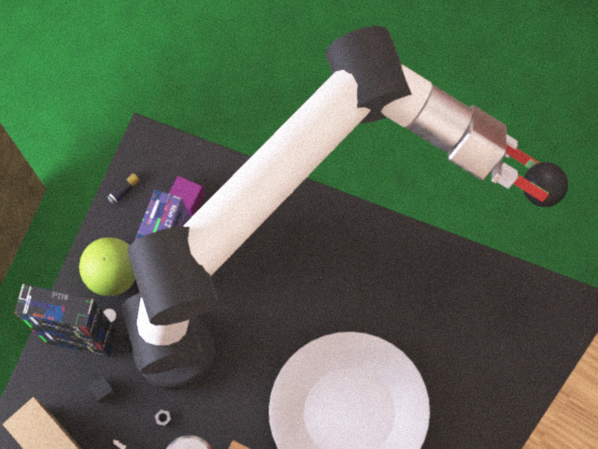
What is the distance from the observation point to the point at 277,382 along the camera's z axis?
2135 mm

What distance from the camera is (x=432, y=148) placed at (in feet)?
10.01

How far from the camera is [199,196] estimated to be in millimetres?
2212

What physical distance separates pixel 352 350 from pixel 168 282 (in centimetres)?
43.0

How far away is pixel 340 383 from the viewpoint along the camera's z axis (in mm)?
2148

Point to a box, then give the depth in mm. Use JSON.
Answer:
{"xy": [66, 320], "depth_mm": 2008}

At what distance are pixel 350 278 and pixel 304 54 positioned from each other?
40.03 inches

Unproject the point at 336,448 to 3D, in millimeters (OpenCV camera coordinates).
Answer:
(51, 299, 2123)

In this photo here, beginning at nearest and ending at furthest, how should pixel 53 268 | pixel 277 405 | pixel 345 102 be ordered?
pixel 345 102
pixel 277 405
pixel 53 268

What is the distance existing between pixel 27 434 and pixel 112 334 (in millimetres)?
180

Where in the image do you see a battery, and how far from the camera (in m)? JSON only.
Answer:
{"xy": [123, 189], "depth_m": 2.233}

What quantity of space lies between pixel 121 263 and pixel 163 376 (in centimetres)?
16.2

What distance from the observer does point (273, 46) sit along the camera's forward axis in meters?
3.13

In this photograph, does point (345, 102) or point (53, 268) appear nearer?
point (345, 102)

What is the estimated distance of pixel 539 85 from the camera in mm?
3075

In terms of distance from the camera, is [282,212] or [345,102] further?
[282,212]

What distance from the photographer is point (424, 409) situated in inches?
83.24

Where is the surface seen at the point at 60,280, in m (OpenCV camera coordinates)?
(-0.332, 0.077, 2.216)

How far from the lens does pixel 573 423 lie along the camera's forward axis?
166.7cm
